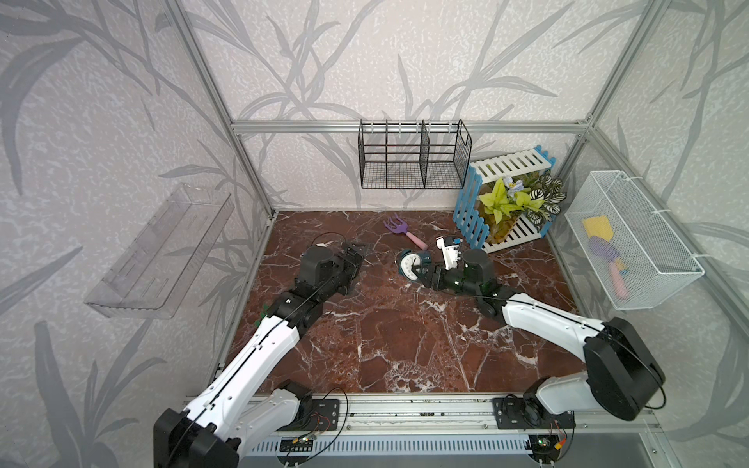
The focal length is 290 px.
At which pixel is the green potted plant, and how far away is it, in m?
(534, 197), 0.899 m
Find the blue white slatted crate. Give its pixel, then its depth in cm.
(469, 214), 103.8 cm
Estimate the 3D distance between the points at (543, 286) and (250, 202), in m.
1.141
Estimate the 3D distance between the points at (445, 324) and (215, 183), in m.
0.859
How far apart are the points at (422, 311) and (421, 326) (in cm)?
5.1
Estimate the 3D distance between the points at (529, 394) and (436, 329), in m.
0.310
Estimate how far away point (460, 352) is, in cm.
85.7
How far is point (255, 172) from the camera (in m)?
1.101
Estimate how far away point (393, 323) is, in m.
0.915
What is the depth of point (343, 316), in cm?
93.1
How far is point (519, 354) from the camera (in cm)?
85.2
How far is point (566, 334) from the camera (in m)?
0.493
